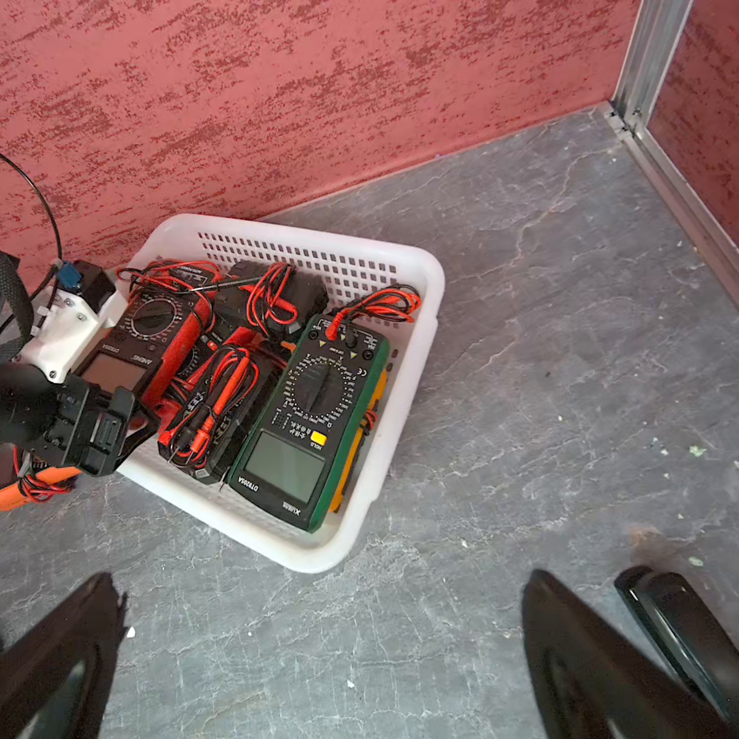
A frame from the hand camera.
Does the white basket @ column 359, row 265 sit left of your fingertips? No.
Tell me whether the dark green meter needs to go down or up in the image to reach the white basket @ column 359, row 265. Up.
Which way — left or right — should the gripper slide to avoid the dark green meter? Right.
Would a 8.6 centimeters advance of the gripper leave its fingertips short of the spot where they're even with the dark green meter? Yes.
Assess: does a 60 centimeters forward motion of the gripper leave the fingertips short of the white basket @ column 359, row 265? No.
